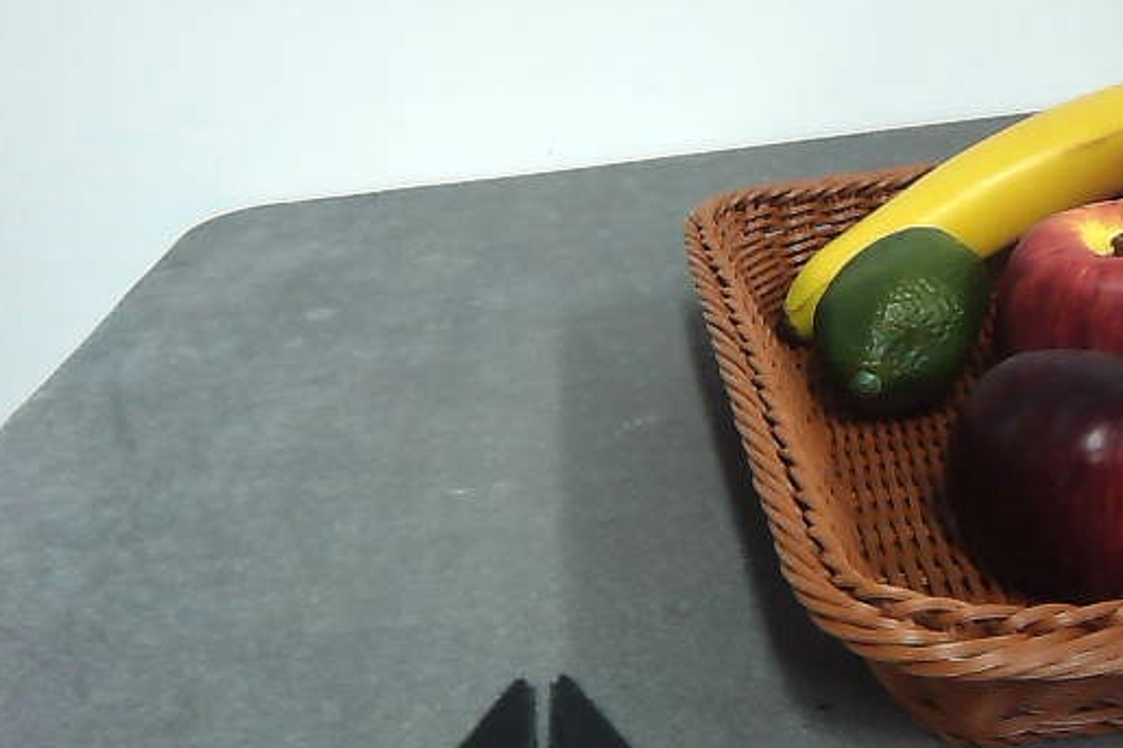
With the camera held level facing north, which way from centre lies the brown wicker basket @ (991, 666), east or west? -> East
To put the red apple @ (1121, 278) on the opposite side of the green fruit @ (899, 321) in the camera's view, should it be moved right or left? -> Left
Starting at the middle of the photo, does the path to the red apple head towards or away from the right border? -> Towards
